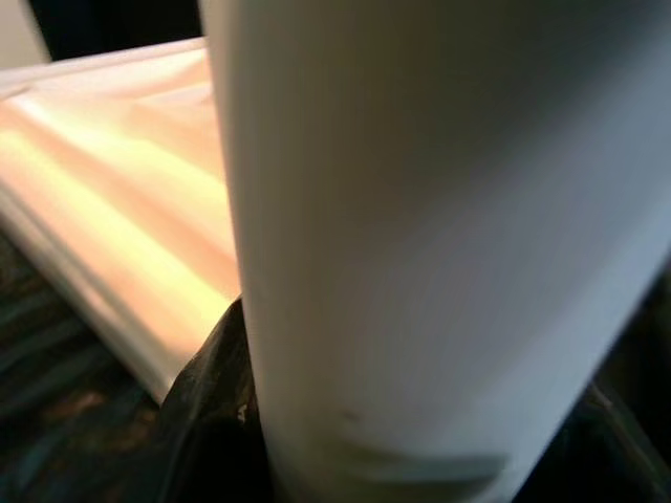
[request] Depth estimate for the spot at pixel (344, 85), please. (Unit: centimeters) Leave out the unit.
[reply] 4.3
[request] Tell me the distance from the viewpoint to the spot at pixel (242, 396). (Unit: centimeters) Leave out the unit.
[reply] 6.0
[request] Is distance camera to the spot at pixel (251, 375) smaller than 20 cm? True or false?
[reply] true
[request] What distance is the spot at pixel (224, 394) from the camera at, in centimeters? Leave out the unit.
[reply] 6.0
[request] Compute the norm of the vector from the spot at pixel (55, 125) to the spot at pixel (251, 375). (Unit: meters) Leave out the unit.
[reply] 0.272
